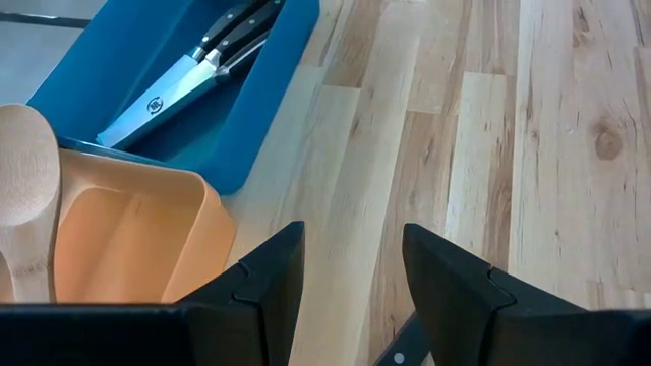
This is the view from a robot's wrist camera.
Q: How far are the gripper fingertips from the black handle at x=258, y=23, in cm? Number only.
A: 30.8
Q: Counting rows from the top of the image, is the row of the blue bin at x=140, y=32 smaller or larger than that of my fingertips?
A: smaller
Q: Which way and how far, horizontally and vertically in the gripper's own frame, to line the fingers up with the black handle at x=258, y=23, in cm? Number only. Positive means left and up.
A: (8.3, 9.8)
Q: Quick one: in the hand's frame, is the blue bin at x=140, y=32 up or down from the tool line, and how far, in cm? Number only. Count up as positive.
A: 9.3
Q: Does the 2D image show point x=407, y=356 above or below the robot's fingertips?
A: below
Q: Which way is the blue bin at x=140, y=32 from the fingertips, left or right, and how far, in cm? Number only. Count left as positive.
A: 21.6
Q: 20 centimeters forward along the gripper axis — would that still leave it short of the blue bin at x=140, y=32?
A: yes
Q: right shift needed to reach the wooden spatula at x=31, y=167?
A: no
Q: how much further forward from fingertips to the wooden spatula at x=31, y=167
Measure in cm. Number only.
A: 12.4
